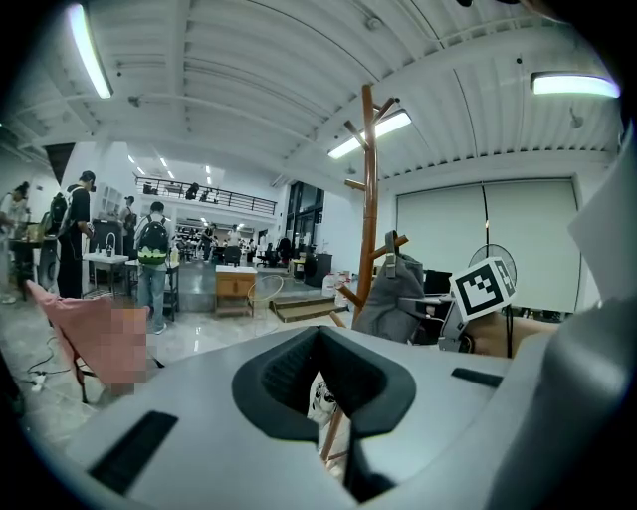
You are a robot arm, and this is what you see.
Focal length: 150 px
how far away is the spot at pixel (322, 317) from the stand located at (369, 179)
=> Around 2.93 meters.
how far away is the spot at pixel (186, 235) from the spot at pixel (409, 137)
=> Around 9.26 meters.
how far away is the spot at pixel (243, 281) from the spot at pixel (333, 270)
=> Around 2.94 meters.
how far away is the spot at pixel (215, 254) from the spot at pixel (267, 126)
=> Around 6.97 meters.
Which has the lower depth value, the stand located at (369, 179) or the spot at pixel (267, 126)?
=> The stand located at (369, 179).
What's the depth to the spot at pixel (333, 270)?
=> Around 4.73 meters.
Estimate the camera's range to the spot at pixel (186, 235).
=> Around 6.17 meters.
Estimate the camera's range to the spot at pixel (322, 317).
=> Around 2.90 meters.
